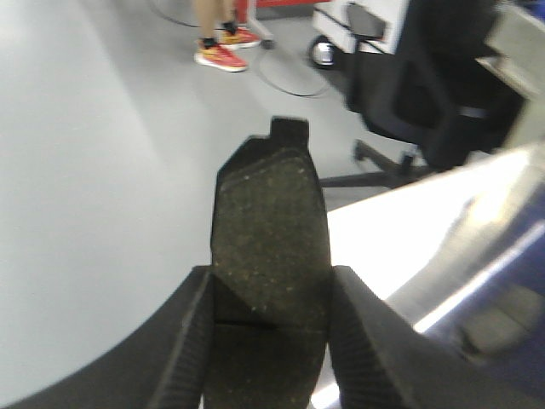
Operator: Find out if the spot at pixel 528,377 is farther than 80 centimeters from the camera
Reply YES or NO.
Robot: NO.
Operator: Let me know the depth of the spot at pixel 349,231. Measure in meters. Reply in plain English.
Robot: In camera coordinates, the spot at pixel 349,231 has a depth of 0.451 meters.
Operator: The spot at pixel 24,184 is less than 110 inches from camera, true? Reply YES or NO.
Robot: YES.
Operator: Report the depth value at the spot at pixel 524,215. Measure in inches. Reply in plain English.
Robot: The depth of the spot at pixel 524,215 is 19.8 inches.
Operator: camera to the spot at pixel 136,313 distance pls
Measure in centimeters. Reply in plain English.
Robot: The distance between the lens and the spot at pixel 136,313 is 123.5 centimeters.
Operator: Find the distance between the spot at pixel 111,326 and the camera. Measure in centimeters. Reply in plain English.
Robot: From where the picture was taken, the spot at pixel 111,326 is about 119.6 centimeters away.
